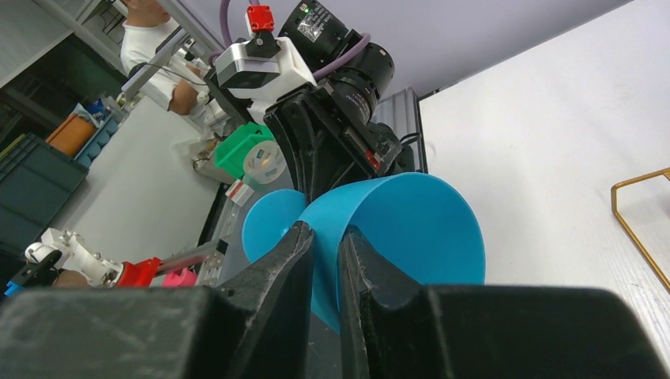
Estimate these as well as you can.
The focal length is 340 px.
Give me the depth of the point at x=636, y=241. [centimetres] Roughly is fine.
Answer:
35 cm
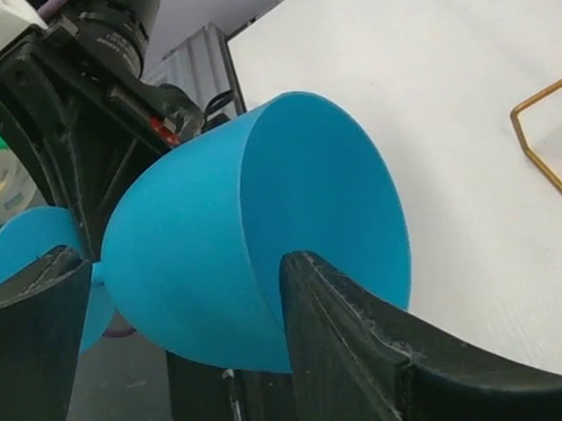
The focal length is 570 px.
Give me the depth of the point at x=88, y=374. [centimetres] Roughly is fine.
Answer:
59 cm
